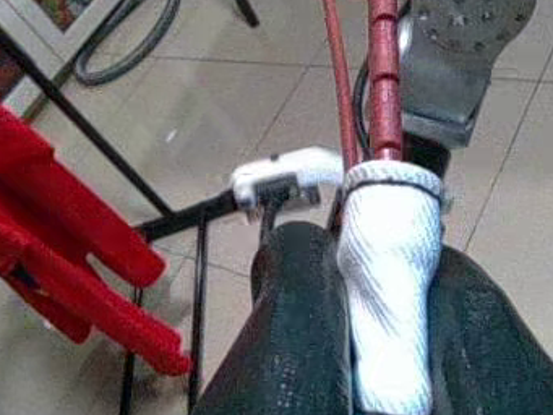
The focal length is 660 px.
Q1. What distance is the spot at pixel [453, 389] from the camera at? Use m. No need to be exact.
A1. 0.07

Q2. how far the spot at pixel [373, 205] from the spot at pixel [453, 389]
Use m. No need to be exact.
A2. 0.03

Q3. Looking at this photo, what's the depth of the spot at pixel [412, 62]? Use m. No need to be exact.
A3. 0.34

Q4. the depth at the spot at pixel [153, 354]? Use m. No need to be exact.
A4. 1.00

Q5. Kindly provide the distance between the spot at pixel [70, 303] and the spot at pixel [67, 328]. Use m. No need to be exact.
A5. 0.13

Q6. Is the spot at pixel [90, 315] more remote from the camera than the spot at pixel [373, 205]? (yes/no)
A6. yes

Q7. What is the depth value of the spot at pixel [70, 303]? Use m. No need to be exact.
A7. 0.91

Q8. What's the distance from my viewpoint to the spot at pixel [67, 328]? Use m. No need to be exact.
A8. 1.03

